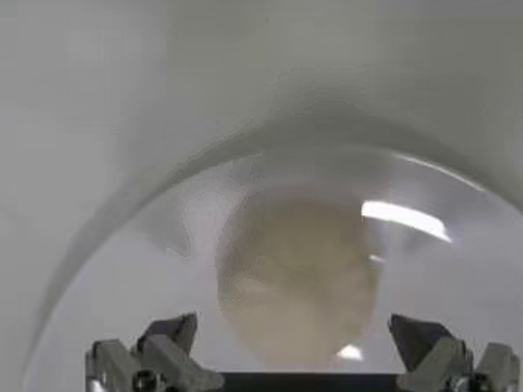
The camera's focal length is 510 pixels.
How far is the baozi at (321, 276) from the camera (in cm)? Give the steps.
Real size ≈ 8.5 cm
Edge pixels: (219, 276), (379, 276)
Size in the image = 379 - 219 = 160 px
Depth = focal length * real size / size in the image = 510 * 8.5 / 160 = 27.1 cm
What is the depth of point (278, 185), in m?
0.267
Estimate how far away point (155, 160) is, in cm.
27.7
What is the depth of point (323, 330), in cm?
27.0
